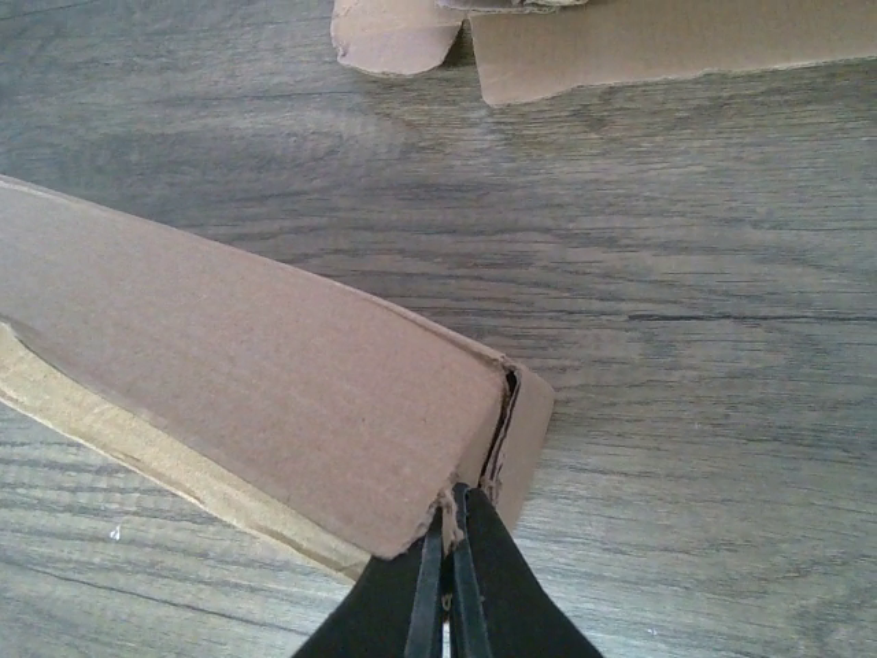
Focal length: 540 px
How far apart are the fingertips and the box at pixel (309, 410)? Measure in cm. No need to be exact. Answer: 3 centimetres from the fingertips.
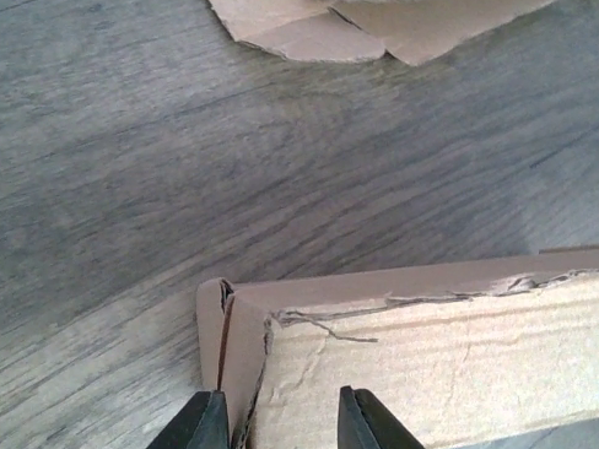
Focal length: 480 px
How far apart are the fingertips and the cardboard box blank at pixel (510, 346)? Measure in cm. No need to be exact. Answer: 8 centimetres from the fingertips.
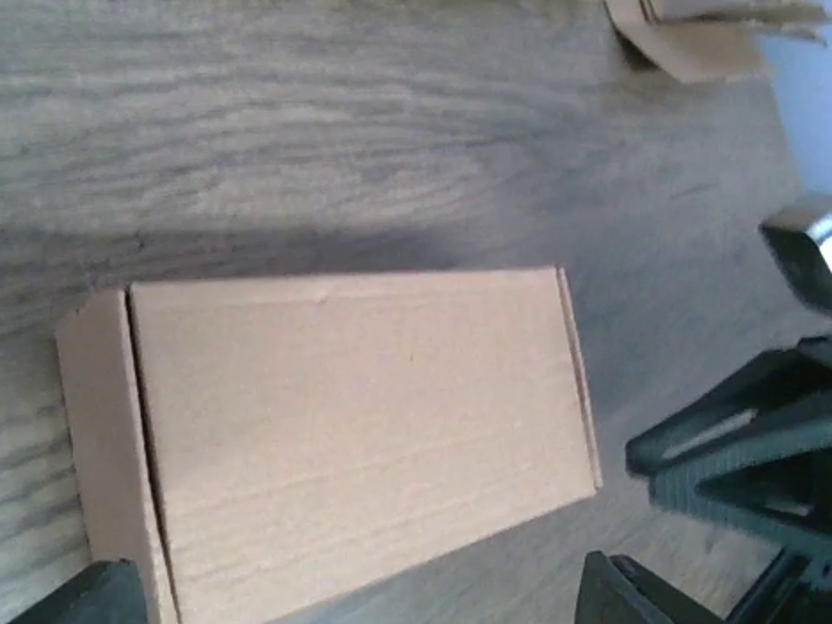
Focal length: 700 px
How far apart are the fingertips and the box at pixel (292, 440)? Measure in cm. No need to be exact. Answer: 10 centimetres from the fingertips.
